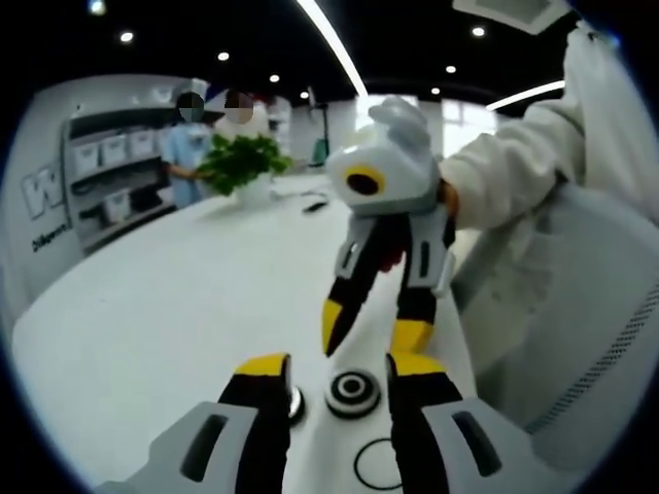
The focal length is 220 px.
What depth would a depth sensor at the camera report for the spot at (170,347), in centimeters? -> 18.3 cm
Which is nearer to the camera, would you say: the spot at (300,311) or the spot at (161,230)? -> The spot at (300,311)
Checking: how far is the spot at (263,192) from the spot at (300,311), in centimeters? -> 65.4 cm
Estimate how far from the lens the spot at (445,218) is. I need it in centimeters. -> 14.4 cm
Estimate the true distance between the spot at (509,310) and the spot at (445,218). I need it in centimeters. -> 16.2 cm
I'm checking: the spot at (266,330) further than 28 cm from the camera? -> No
From the camera's viewpoint, is the spot at (263,192) closer in than the spot at (509,310)? -> No
